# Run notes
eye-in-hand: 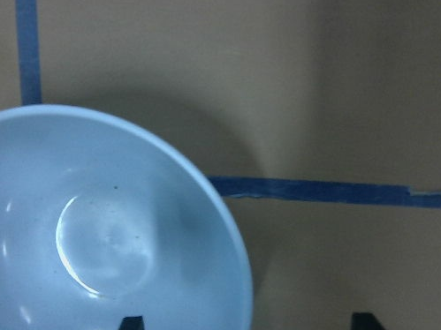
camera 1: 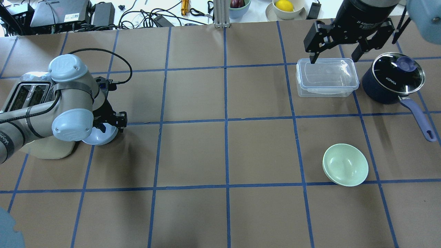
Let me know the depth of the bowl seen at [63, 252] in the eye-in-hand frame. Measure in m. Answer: 0.195 meters
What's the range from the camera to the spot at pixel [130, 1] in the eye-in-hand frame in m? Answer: 0.183 meters
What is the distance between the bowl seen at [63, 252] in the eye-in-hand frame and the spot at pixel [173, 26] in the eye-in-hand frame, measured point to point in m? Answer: 0.118 meters
